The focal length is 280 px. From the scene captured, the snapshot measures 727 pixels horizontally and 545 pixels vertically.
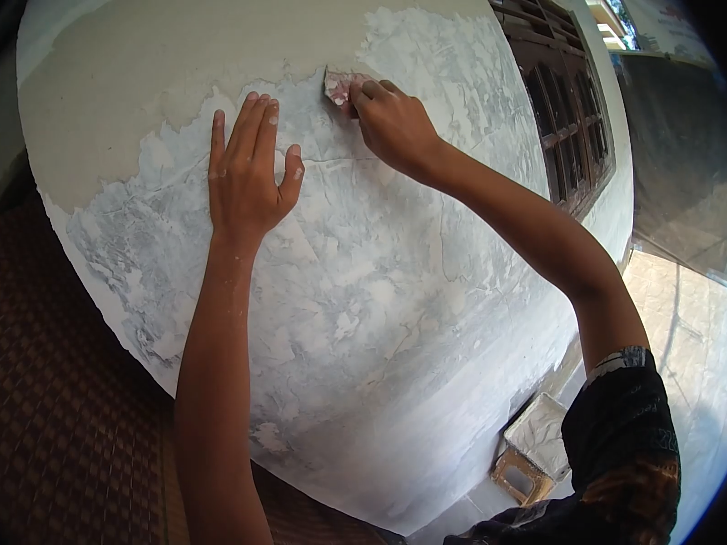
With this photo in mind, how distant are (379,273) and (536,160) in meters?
0.51

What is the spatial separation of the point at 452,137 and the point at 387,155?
203 millimetres

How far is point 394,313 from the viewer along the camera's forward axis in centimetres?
44.4

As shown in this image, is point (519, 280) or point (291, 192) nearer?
point (291, 192)

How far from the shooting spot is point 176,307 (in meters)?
0.28

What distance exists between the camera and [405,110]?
253 millimetres

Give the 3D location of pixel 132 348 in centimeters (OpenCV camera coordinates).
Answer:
(-29.7, 9.8, 25.9)

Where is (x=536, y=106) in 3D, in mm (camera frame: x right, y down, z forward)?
(504, -474, 577)

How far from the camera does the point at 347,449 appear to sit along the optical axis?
19.50 inches

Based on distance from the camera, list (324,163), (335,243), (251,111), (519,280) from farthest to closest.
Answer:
(519,280) > (335,243) > (324,163) > (251,111)

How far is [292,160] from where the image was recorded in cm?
25.1

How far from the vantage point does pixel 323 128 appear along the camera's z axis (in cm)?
31.2

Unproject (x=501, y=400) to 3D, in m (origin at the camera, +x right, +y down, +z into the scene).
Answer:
(0.483, 0.432, 0.801)

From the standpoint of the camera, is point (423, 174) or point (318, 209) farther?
point (318, 209)

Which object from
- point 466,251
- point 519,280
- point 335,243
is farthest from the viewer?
point 519,280

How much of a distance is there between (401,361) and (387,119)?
15.49 inches

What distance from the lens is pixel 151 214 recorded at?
0.794 feet

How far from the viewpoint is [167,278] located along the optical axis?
270 mm

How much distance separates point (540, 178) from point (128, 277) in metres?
0.83

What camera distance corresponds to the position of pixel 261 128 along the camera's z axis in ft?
0.76

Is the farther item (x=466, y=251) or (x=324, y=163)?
(x=466, y=251)

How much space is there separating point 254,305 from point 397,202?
24.4cm

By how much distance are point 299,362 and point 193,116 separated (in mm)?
359
